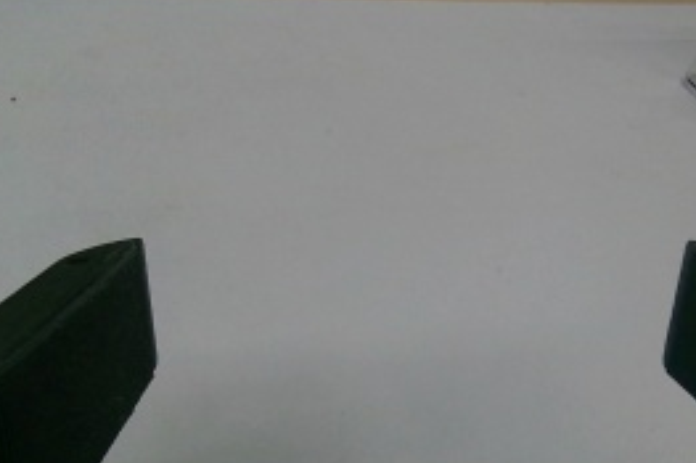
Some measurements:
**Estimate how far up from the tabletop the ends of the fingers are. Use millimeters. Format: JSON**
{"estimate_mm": 88}

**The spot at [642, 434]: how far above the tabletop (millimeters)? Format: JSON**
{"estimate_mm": 0}

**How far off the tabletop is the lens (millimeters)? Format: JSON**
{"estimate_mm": 171}

